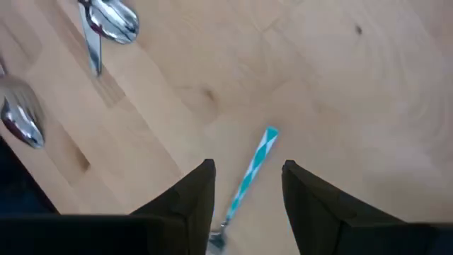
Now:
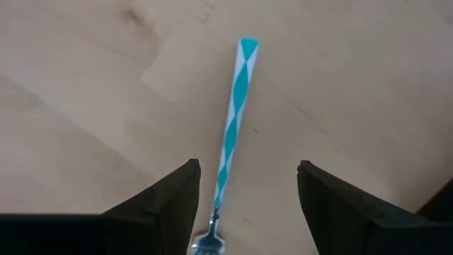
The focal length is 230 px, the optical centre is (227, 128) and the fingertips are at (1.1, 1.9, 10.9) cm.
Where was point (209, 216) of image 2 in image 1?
[222, 221]
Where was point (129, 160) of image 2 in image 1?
[184, 172]
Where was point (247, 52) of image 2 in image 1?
[269, 138]
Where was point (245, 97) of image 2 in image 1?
[262, 161]
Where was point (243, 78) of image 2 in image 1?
[262, 152]
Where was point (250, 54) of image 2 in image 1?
[270, 139]
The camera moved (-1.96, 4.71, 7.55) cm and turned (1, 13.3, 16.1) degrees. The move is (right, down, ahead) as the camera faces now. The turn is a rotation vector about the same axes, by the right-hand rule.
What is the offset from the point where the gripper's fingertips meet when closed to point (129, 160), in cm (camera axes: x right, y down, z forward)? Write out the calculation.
Match in image 1: (184, 172)
Lens distortion: small
Without the rotation = (184, 172) rotated by (-1, -13.3, -16.1) degrees = (142, 198)
Disparity in y = 198 − 160 = 38 px
Pixels from centre = 198 − 128 = 70 px
Depth = (focal length × move down − pixels from centre × move ahead) / disparity = (230 × 4.71 − 70 × 7.55) / 38 = (1083.3 − 528.5) / 38 = 554.8 / 38 = 14.6 cm
Right of the camera = (x − centre x) × depth / focal length = (129 − 227) × 14.6 / 230 = -6.2 cm
Down from the camera = (y − centre y) × depth / focal length = (160 − 128) × 14.6 / 230 = 2.0 cm
From the fingertips = (right, down, depth) − fingertips = (-6.2, 2.0, 14.6) − (1.1, 1.9, 10.9) = (-7.3, 0.1, 3.7) cm
Between the fingers? no
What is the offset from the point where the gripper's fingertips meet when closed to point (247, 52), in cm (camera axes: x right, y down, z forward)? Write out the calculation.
Match in image 1: (269, 138)
Lens distortion: small
Without the rotation = (269, 138) rotated by (-1, -13.3, -16.1) degrees = (218, 137)
Disparity in y = 137 − 52 = 85 px
Pixels from centre = 137 − 128 = 9 px
Depth = (focal length × move down − pixels from centre × move ahead) / disparity = (230 × 4.71 − 9 × 7.55) / 85 = (1083.3 − 67.95) / 85 = 1015.35 / 85 = 11.9 cm
Right of the camera = (x − centre x) × depth / focal length = (247 − 227) × 11.9 / 230 = 1.0 cm
Down from the camera = (y − centre y) × depth / focal length = (52 − 128) × 11.9 / 230 = -3.9 cm
From the fingertips = (right, down, depth) − fingertips = (1.0, -3.9, 11.9) − (1.1, 1.9, 10.9) = (-0.1, -5.8, 1.0) cm
Between the fingers? no
